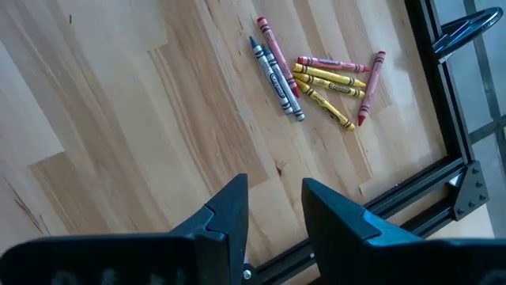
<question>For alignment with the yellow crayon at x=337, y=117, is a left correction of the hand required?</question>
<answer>no</answer>
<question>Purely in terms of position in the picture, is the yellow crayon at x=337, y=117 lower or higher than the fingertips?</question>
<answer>higher</answer>
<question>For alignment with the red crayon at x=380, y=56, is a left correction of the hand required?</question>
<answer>no</answer>
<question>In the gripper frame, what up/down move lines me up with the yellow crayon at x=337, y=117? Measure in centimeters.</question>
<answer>2.1 centimeters down</answer>
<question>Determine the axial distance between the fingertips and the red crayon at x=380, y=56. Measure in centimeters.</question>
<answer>22.5 centimeters</answer>
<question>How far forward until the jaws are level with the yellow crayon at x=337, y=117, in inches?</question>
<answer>7.5 inches</answer>
